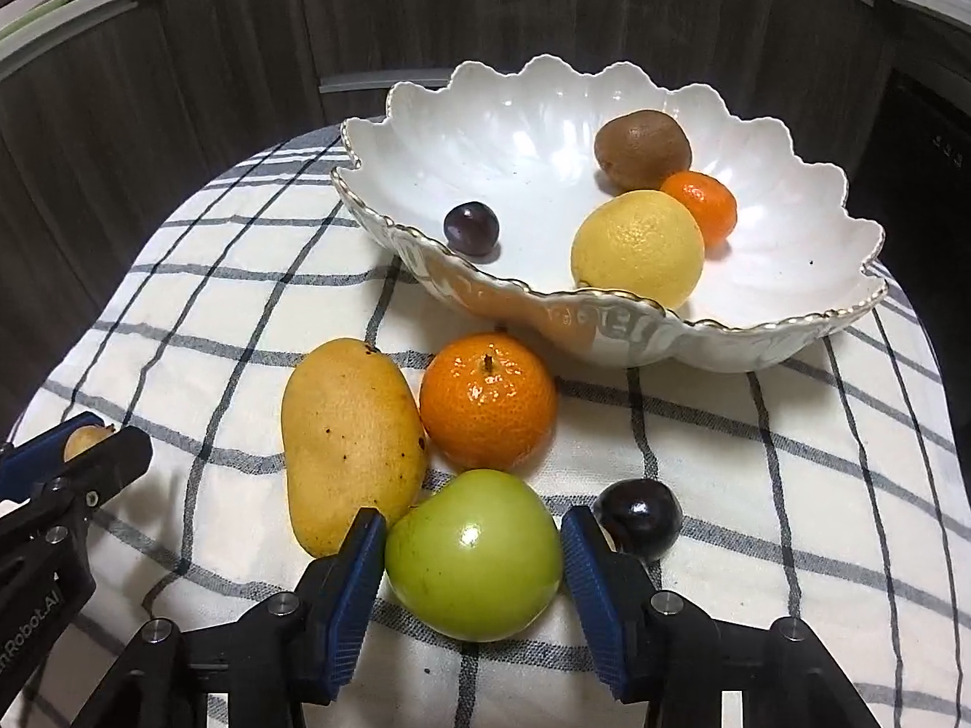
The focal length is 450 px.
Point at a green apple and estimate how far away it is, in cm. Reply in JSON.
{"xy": [476, 558], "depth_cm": 10.0}
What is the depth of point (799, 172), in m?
0.200
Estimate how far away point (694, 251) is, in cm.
15.4
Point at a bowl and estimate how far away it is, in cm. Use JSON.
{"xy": [504, 140], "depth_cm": 27.3}
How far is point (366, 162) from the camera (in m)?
0.196
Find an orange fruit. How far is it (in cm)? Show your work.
Location: (488, 403)
Edge pixels: (443, 348), (531, 453)
Size in the image = sqrt((531 - 443)^2 + (453 - 348)^2) = 137 px
Actual size ≈ 4.6 cm
Depth = focal length * actual size / size in the image = 450 * 4.6 / 137 = 15.1 cm
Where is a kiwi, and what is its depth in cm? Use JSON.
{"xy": [641, 147], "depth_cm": 22.0}
